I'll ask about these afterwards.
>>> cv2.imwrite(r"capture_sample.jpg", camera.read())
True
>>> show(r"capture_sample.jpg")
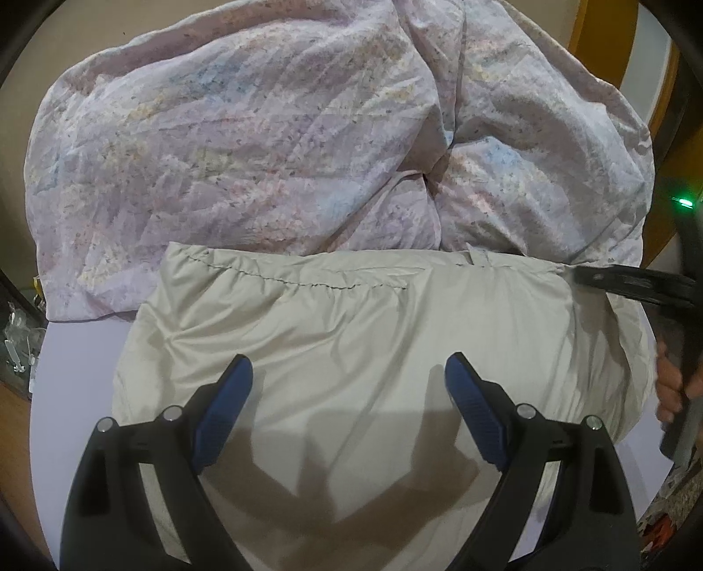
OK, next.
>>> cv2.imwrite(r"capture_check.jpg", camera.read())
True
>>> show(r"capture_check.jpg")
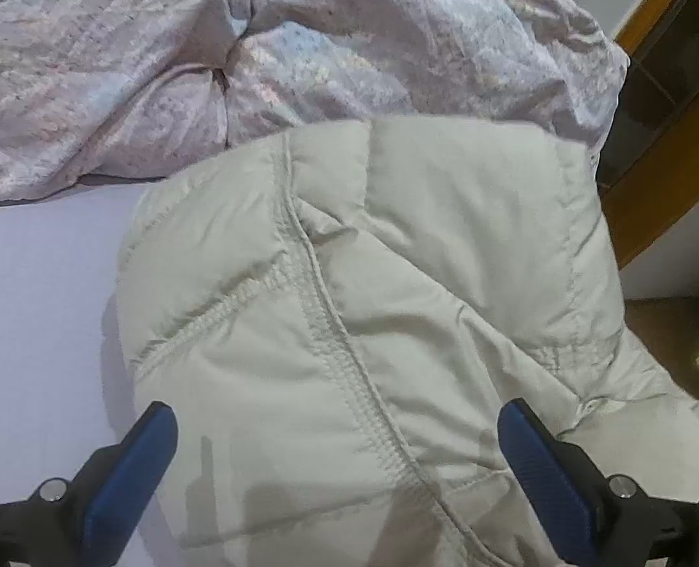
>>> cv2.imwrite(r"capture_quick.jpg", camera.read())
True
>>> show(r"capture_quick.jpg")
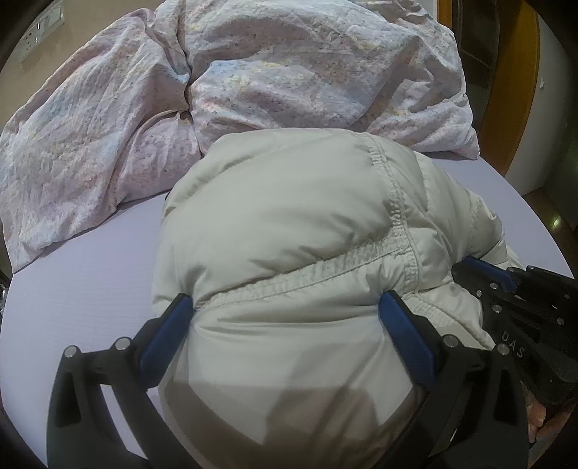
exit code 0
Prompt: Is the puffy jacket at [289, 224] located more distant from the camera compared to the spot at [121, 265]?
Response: no

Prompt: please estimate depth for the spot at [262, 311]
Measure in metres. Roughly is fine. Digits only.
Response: 0.09

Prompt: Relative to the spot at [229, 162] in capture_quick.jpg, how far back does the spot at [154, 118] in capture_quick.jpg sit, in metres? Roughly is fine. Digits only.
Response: 0.12

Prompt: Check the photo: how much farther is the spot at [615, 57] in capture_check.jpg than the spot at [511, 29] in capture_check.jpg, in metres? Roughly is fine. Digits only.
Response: 0.12

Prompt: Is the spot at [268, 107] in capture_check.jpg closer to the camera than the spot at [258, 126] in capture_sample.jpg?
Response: no

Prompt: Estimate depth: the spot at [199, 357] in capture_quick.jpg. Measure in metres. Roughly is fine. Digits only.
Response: 0.09

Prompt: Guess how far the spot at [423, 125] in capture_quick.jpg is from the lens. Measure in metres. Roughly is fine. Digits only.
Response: 0.30

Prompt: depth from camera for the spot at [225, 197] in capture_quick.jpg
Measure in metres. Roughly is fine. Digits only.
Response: 0.12

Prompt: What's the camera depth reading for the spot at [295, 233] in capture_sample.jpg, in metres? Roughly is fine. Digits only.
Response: 0.24

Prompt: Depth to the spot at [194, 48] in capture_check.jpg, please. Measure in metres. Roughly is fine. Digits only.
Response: 0.32

